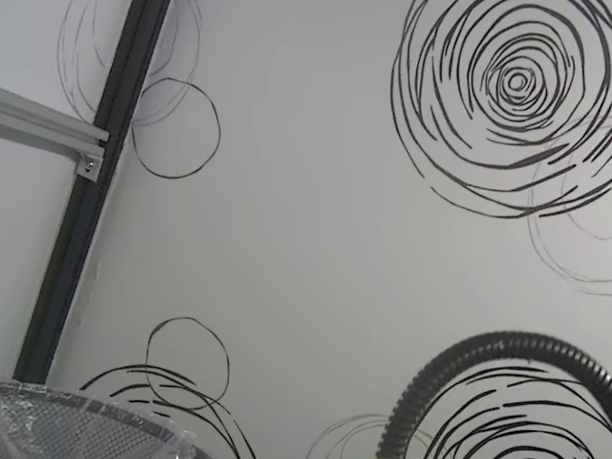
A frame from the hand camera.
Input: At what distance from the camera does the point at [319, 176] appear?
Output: The camera sees the point at [319, 176] at a depth of 78.8 cm.
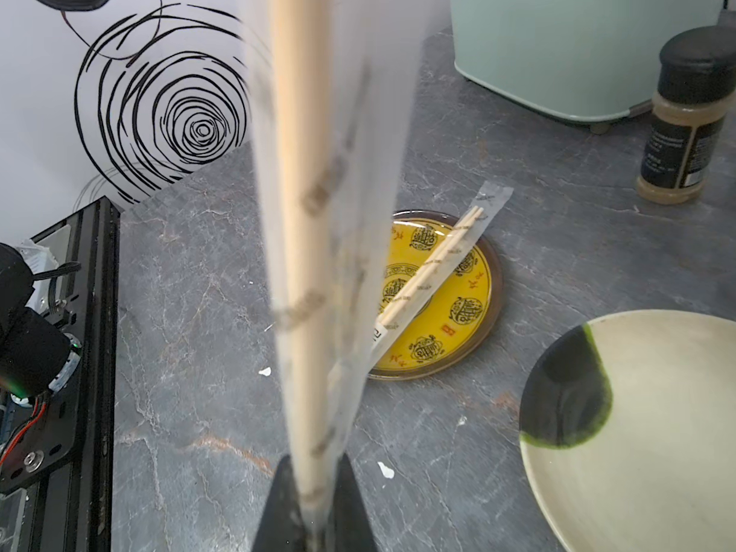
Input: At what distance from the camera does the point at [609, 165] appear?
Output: The camera sees the point at [609, 165] at a depth of 36.4 cm.
